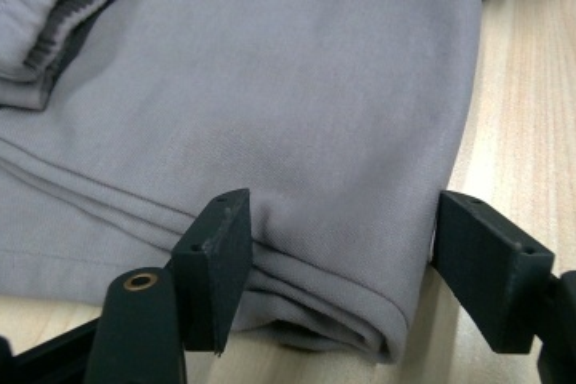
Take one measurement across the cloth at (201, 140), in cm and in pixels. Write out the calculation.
Real span ≈ 12.9 cm
Endpoints: (43, 112), (446, 184)
Span in pixels = √((446 − 43)² + (184 − 112)²) = 409 px
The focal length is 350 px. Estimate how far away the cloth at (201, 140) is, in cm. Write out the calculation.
Distance = focal length × real span ÷ span in pixels = 350 × 12.9 ÷ 409 = 11.0 cm
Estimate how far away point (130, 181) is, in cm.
9.9
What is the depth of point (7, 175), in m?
0.106
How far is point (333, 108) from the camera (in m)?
0.113
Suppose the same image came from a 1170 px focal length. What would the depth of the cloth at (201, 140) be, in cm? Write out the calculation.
Distance = focal length × real span ÷ span in pixels = 1170 × 12.9 ÷ 409 = 36.9 cm
